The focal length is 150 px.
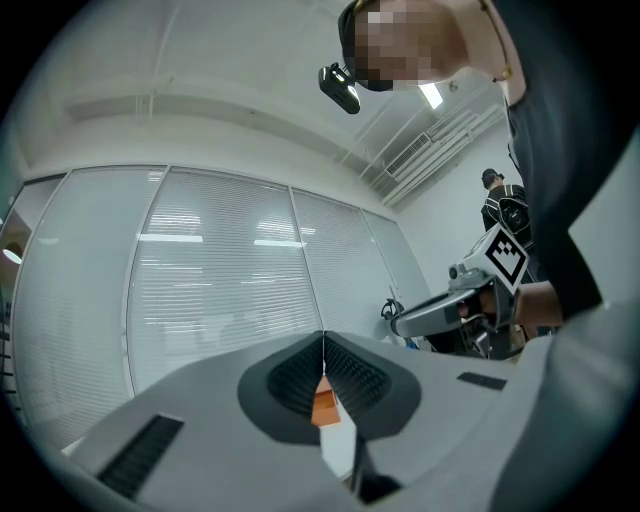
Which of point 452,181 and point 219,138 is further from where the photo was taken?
point 452,181

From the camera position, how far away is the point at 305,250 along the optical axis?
1.16 m

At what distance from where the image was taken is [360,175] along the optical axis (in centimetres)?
262.6

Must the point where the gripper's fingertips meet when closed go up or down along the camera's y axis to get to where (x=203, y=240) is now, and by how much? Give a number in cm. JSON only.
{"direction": "up", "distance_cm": 14.2}

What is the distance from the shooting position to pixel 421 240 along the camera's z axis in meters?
2.33

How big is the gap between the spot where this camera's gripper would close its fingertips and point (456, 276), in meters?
0.21

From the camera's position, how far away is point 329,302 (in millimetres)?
1043

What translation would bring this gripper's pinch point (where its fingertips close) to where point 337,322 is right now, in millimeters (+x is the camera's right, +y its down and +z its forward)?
(118, 420, 884)

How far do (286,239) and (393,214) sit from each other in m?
2.42

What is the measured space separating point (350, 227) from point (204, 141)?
1.83 meters

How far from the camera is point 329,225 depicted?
1.47 metres

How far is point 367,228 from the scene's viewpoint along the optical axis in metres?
1.86

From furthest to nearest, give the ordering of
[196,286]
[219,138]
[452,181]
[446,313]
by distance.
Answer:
[452,181] > [219,138] > [196,286] > [446,313]

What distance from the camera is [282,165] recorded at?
1550 millimetres

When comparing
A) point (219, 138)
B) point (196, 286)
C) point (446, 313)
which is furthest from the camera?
point (219, 138)

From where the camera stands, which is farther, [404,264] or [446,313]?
[404,264]

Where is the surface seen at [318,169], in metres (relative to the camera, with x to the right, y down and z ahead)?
(-0.014, -1.201, 1.953)

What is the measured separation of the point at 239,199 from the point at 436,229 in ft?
9.22

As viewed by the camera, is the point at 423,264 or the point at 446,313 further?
the point at 423,264

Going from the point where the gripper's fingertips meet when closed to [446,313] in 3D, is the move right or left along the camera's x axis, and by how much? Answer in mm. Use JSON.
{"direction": "right", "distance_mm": 135}

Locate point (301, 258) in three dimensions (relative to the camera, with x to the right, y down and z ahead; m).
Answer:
(-0.134, 0.028, 1.115)

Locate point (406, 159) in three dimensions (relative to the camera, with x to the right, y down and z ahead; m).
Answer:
(1.367, -1.501, 1.943)

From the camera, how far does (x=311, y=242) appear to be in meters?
1.23

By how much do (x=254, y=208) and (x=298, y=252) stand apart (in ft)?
1.63

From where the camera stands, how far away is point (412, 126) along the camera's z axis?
1.85 meters

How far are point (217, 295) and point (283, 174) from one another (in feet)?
4.35

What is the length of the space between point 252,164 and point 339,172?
58.14 inches
